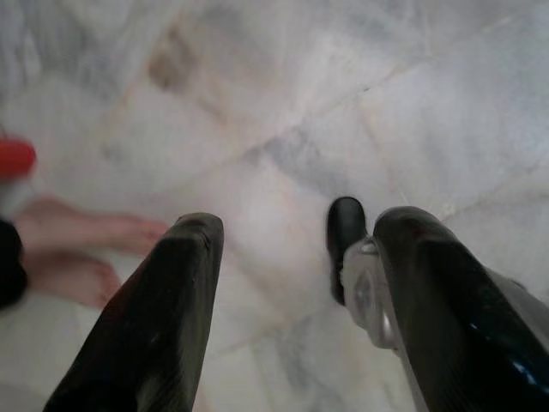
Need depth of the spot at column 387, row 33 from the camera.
24.7 in.
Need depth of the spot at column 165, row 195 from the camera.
26.4 in.
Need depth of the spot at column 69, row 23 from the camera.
27.1 in.
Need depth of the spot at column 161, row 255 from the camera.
2.8 in.
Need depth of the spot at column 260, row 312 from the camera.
25.8 in.
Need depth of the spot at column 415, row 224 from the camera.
3.4 in.
